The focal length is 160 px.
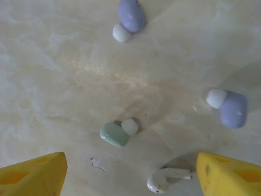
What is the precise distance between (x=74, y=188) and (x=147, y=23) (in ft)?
0.48

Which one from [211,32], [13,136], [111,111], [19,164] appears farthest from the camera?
[13,136]

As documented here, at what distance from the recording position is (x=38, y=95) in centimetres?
13.4

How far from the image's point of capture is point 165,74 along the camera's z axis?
111 mm

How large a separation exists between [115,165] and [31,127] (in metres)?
0.08

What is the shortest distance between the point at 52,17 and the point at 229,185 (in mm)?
152

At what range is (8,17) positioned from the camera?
0.13 m

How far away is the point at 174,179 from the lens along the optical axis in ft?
0.39

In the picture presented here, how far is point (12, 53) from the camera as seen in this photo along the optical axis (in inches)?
5.29

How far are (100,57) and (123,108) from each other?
42 millimetres

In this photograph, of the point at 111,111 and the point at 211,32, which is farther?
the point at 111,111

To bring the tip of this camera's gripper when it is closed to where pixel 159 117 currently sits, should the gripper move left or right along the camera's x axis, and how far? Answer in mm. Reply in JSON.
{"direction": "right", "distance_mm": 21}

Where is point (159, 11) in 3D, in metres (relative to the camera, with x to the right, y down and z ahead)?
(0.019, -0.059, 0.106)

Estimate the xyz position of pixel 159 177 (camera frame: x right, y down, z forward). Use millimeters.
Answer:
(22, 58, 119)

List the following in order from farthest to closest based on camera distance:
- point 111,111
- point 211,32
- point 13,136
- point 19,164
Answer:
1. point 13,136
2. point 111,111
3. point 211,32
4. point 19,164

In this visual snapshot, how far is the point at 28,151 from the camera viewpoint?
14.4cm

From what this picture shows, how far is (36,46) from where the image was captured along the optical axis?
5.07 inches

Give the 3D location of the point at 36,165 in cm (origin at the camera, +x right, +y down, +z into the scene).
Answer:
(-4.3, 3.0, 7.3)

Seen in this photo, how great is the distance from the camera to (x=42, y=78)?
132 millimetres

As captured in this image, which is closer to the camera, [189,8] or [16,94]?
[189,8]

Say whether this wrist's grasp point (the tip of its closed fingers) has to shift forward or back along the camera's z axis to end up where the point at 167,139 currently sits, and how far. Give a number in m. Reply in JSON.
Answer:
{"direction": "forward", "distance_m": 0.023}

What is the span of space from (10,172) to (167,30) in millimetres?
117

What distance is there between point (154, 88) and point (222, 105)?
44mm

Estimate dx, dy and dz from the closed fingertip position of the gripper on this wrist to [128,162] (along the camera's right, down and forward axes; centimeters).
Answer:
(-0.2, 1.3, 3.2)

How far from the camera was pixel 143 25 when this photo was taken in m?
0.10

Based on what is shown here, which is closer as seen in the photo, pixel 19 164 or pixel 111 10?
pixel 19 164

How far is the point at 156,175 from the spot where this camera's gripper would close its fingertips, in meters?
0.04
